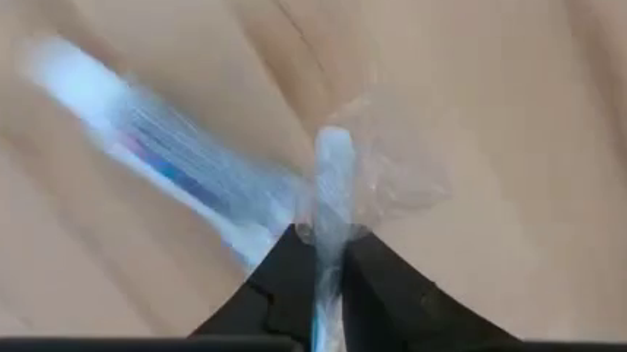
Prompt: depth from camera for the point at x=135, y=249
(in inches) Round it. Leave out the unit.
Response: 7

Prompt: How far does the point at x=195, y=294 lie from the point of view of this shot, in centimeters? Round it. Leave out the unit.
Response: 18

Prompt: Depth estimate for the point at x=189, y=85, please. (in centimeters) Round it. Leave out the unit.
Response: 15

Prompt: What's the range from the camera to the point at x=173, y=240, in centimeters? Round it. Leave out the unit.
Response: 17

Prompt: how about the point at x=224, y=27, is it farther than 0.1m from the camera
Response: yes

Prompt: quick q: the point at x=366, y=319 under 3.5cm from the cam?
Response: no

